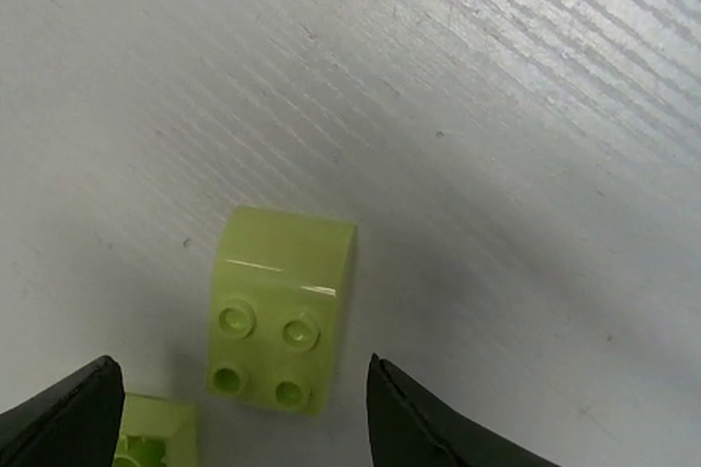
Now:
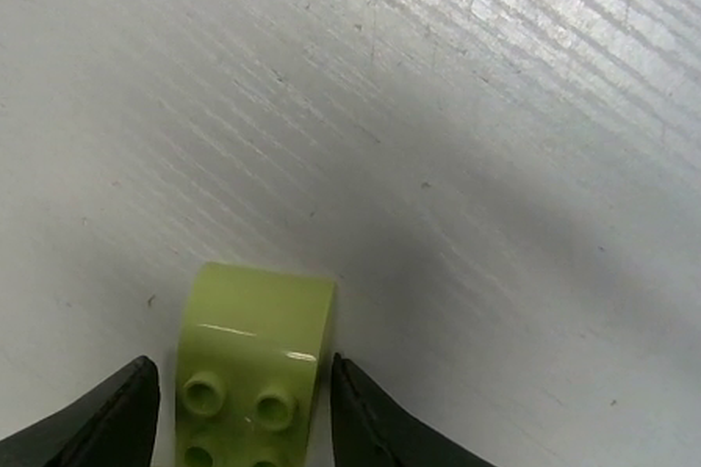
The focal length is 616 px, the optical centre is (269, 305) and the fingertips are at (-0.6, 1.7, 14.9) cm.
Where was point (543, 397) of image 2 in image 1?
[546, 334]
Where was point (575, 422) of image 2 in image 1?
[574, 357]
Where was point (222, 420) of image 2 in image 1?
[251, 342]
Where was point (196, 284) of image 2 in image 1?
[228, 226]
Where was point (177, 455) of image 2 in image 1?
[208, 377]
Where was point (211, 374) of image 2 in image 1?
[241, 301]
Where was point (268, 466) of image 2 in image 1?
[291, 387]
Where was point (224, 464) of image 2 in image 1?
[250, 384]
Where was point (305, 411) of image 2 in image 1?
[329, 338]
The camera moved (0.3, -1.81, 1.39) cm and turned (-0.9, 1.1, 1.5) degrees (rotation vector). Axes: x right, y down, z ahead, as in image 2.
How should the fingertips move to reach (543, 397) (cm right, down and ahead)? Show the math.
In image 1: (546, 334)
Lens distortion: small
With the camera's turn undone = (546, 334) rotated by (0.9, -1.1, -1.5) degrees = (532, 317)
Parallax in y = 317 - 397 = -80 px
Pixels from centre = 317 - 305 = 12 px
Depth = (focal length * move down - pixels from centre * move ahead) / parallax = (616 * (-1.81) - 12 * 1.39) / (-80) = (-1114.96 - 16.68) / (-80) = -1131.64 / (-80) = 14.1 cm
Right of the camera = (x - centre x) * depth / focal length = (543 - 269) * 14.1 / 616 = 6.3 cm
Down from the camera = (y - centre y) * depth / focal length = (397 - 305) * 14.1 / 616 = 2.1 cm
From the fingertips = (right, down, depth) - fingertips = (6.3, 2.1, 14.1) - (-0.6, 1.7, 14.9) = (6.9, 0.4, -0.8) cm
If I closed now, would that point be between the fingertips? no
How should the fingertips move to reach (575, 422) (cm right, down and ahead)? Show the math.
In image 1: (574, 357)
Lens distortion: small
With the camera's turn undone = (574, 357) rotated by (0.9, -1.1, -1.5) degrees = (560, 339)
Parallax in y = 339 - 422 = -83 px
Pixels from centre = 339 - 305 = 34 px
Depth = (focal length * move down - pixels from centre * move ahead) / parallax = (616 * (-1.81) - 34 * 1.39) / (-83) = (-1114.96 - 47.26) / (-83) = -1162.22 / (-83) = 14.0 cm
Right of the camera = (x - centre x) * depth / focal length = (575 - 269) * 14.0 / 616 = 7.0 cm
Down from the camera = (y - centre y) * depth / focal length = (422 - 305) * 14.0 / 616 = 2.7 cm
From the fingertips = (right, down, depth) - fingertips = (7.0, 2.7, 14.0) - (-0.6, 1.7, 14.9) = (7.6, 1.0, -0.9) cm
If I closed now, would that point be between the fingertips? no
